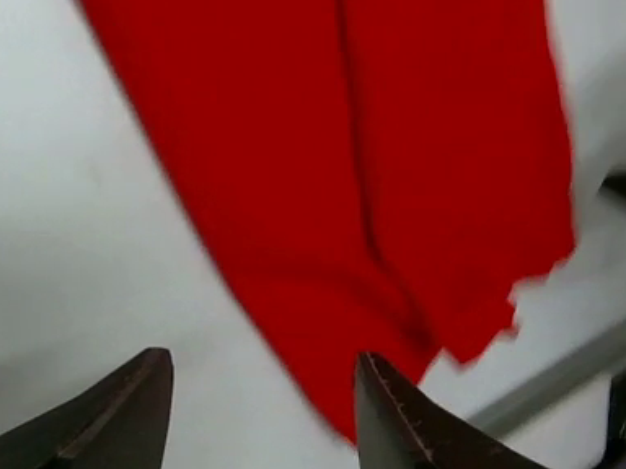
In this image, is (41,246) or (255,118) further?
(255,118)

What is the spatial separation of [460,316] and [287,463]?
0.124 meters

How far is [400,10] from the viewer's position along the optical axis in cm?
29.4

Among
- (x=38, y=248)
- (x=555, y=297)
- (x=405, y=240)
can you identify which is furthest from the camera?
(x=555, y=297)

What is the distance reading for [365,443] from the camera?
12.4cm

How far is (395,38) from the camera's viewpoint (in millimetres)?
295

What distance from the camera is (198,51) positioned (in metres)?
0.244

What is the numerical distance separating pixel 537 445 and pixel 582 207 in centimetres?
16.4

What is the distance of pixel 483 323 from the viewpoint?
1.199 ft

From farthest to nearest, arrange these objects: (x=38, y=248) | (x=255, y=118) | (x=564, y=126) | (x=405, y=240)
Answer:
1. (x=564, y=126)
2. (x=405, y=240)
3. (x=255, y=118)
4. (x=38, y=248)

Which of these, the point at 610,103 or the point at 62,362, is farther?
the point at 610,103

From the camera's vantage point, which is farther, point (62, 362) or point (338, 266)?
point (338, 266)

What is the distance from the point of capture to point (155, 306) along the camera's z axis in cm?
25.2

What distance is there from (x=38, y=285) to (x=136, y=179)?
0.171ft

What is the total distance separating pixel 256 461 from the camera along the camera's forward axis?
29.8cm

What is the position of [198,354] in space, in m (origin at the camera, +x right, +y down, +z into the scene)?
(-0.049, 0.051, 0.268)

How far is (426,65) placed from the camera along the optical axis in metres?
0.308

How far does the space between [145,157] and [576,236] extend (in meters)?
0.287

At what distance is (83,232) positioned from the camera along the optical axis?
23.0 cm

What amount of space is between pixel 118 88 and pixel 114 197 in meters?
0.039

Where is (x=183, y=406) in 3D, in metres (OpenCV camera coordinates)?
(-0.056, 0.074, 0.268)

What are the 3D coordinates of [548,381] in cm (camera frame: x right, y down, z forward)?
(16.0, 10.1, 43.5)

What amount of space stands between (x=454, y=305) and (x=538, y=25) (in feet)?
0.497
